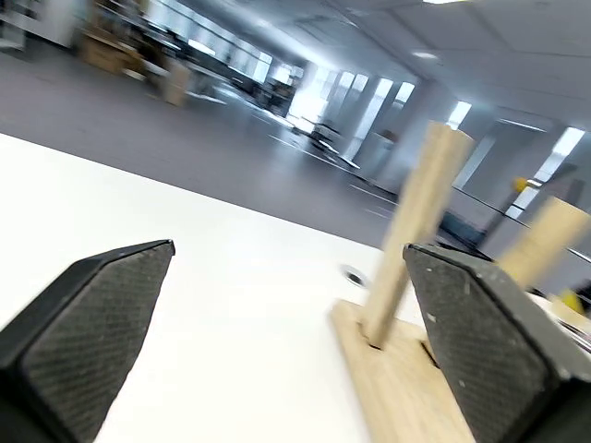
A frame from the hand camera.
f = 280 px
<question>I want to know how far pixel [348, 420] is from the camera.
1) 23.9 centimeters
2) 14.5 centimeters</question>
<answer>1) 23.9 centimeters</answer>
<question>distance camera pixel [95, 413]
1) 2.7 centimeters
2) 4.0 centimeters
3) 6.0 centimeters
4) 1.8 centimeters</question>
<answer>3) 6.0 centimeters</answer>
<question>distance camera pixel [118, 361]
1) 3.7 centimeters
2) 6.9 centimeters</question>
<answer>2) 6.9 centimeters</answer>
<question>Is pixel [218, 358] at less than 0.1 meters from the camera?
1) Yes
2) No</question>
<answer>2) No</answer>
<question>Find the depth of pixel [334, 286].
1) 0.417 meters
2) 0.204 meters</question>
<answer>1) 0.417 meters</answer>
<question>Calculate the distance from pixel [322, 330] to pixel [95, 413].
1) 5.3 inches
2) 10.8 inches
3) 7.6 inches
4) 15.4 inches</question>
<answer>2) 10.8 inches</answer>
